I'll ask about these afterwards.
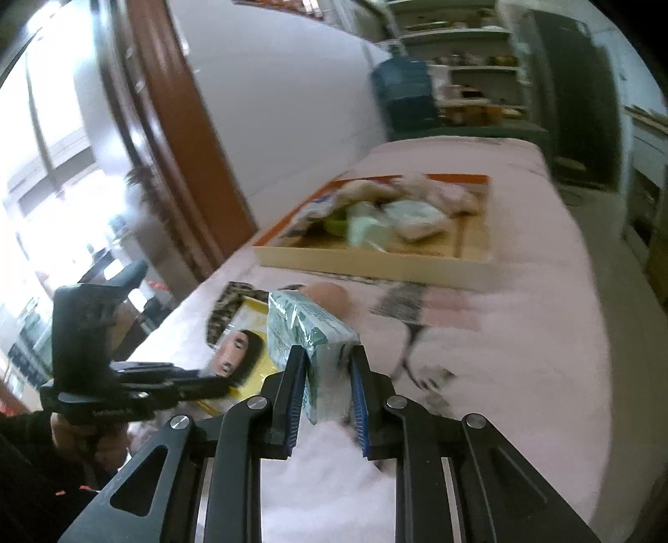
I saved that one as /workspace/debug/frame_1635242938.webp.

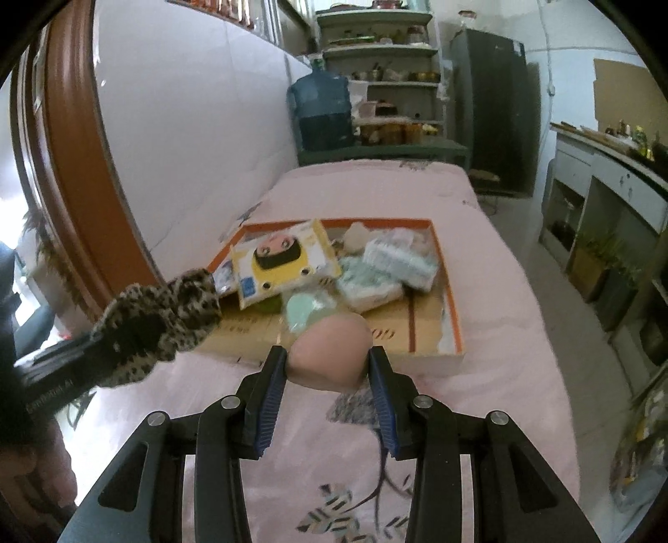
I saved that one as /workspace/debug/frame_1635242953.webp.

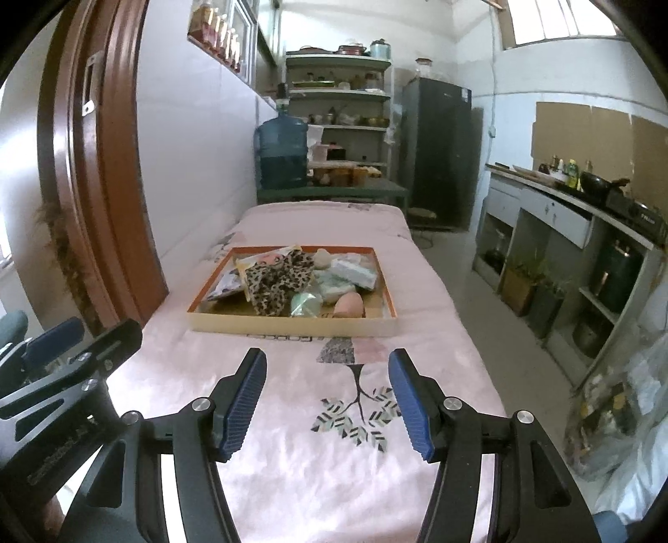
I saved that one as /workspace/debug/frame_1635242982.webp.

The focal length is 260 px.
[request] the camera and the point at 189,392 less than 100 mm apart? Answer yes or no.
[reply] No.
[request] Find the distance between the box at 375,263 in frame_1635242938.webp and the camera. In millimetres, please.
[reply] Approx. 251 mm.
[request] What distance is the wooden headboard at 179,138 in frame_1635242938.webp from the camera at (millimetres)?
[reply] Approx. 313 mm.
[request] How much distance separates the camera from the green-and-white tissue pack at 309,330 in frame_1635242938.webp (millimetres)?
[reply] Approx. 119 mm.
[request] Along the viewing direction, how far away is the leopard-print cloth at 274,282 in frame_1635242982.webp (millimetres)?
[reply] Approx. 371 mm.
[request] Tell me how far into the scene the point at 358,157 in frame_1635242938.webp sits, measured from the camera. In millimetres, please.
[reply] Approx. 834 mm.
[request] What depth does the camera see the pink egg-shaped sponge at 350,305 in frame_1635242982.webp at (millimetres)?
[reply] Approx. 357 mm.
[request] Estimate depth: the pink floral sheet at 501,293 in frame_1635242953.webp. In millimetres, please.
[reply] Approx. 262 mm.
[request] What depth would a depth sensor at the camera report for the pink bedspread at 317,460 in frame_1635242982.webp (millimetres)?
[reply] Approx. 201 mm.
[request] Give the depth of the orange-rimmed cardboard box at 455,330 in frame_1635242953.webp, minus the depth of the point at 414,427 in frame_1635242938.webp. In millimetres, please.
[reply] 138 mm.
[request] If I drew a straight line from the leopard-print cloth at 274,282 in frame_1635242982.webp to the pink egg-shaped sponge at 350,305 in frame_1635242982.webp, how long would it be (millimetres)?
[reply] Approx. 115 mm.
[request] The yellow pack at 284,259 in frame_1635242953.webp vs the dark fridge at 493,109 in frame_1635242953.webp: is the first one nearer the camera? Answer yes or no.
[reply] Yes.
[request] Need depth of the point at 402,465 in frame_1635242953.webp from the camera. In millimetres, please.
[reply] Approx. 147 mm.
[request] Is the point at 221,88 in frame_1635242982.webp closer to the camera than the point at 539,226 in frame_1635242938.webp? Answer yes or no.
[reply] No.
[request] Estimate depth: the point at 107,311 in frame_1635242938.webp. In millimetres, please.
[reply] Approx. 176 mm.
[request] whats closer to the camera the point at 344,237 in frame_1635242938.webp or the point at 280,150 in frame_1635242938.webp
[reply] The point at 344,237 in frame_1635242938.webp.
